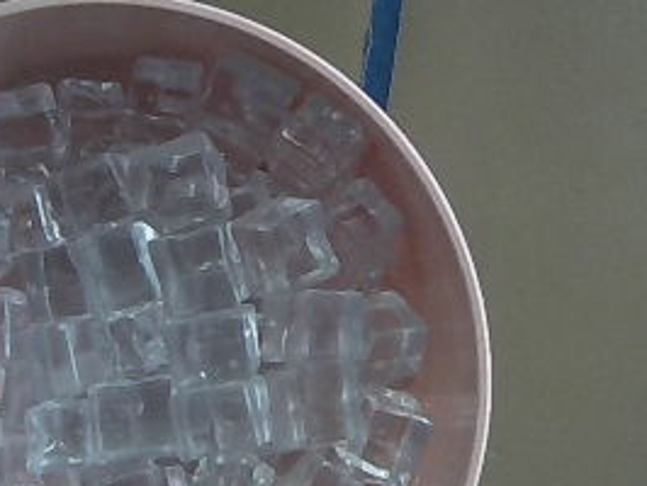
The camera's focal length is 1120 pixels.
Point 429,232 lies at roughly 31.2 cm from the camera.
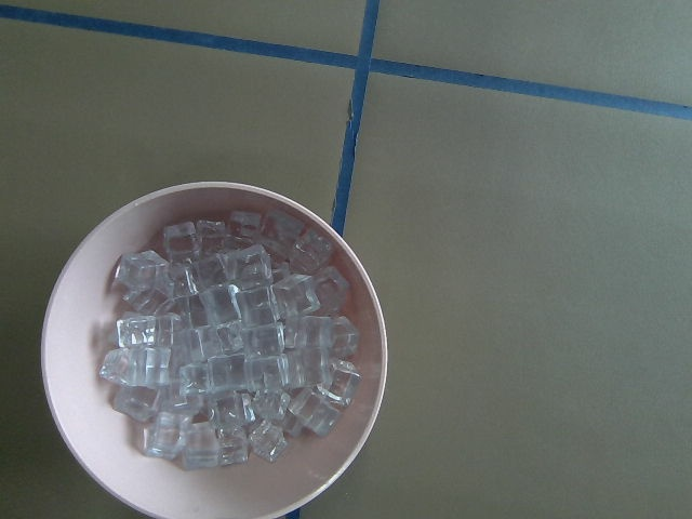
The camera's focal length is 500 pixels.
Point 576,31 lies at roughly 38.2 cm from the camera.
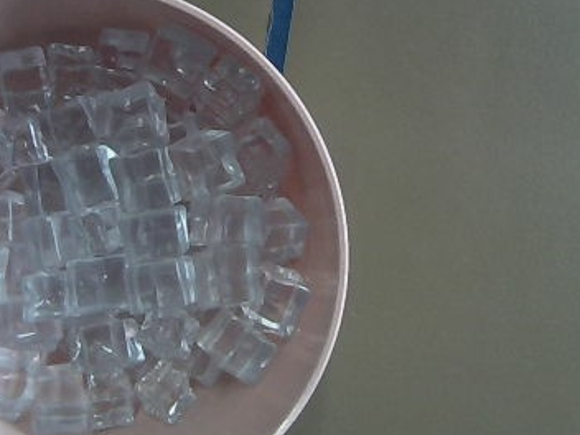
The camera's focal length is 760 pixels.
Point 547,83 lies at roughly 36.2 cm from the camera.
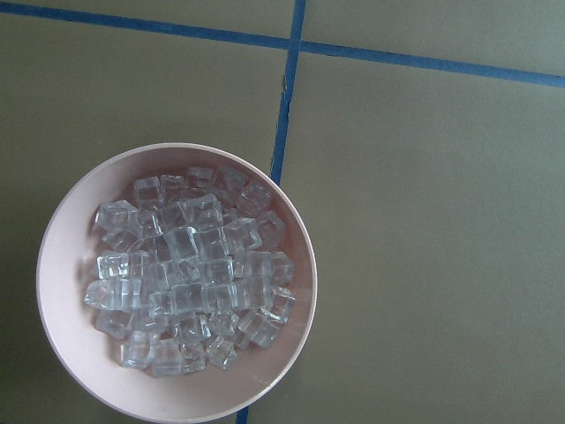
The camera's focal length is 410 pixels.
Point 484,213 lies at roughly 38.7 cm from the camera.
